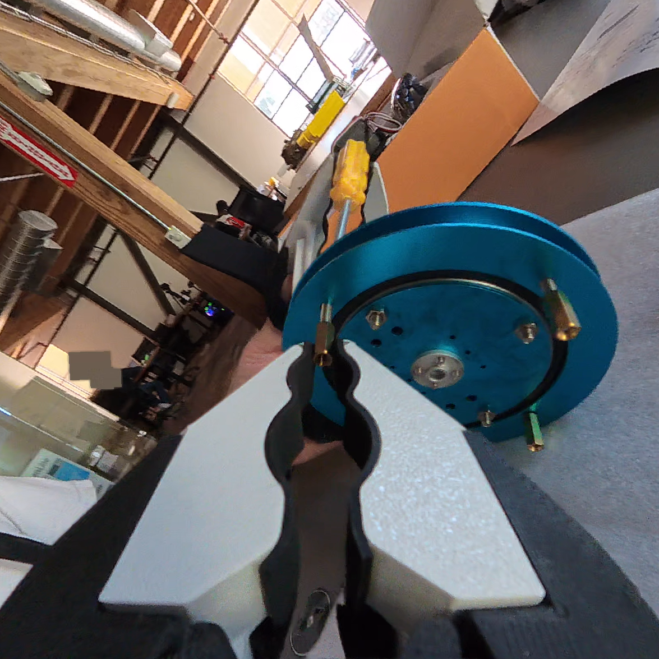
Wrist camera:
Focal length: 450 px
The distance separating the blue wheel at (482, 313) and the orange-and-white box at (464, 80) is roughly 36.0 centimetres.
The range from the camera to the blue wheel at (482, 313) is 14.8 centimetres.
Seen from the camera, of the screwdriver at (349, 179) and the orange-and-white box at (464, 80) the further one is the orange-and-white box.
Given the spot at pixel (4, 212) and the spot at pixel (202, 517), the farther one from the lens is the spot at pixel (4, 212).
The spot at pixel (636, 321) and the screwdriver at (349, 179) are 14.7 centimetres apart.
